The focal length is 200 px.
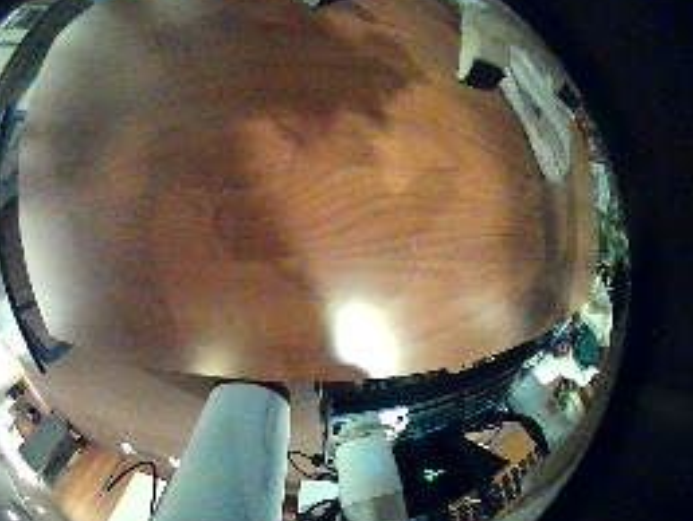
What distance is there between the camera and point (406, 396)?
0.303 m

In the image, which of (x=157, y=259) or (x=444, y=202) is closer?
(x=157, y=259)

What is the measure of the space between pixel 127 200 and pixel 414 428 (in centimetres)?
53.0

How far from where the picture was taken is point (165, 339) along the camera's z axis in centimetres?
12.1

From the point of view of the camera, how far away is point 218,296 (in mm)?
127

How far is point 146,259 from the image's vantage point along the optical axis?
103mm

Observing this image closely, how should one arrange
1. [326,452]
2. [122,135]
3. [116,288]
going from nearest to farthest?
[122,135] → [116,288] → [326,452]

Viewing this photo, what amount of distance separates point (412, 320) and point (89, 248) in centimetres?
30.2

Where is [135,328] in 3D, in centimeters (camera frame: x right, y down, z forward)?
(-18.9, 6.5, 11.0)

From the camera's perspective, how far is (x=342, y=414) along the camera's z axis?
257mm

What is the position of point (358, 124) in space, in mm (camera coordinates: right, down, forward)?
(14, -91, 126)

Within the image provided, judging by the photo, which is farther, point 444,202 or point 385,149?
point 444,202

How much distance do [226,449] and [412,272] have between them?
0.930 metres

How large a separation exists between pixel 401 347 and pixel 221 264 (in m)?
0.168

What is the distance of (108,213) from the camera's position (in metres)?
0.084

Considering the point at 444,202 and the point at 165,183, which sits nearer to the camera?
the point at 165,183

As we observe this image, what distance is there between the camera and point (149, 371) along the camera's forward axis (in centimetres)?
83.1

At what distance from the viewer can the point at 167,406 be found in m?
0.932

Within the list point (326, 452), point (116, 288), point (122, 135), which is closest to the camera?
point (122, 135)

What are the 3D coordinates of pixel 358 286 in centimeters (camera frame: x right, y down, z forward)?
(0.9, 1.9, 15.2)

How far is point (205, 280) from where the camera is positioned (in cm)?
12.1

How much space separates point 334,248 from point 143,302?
16.7 centimetres
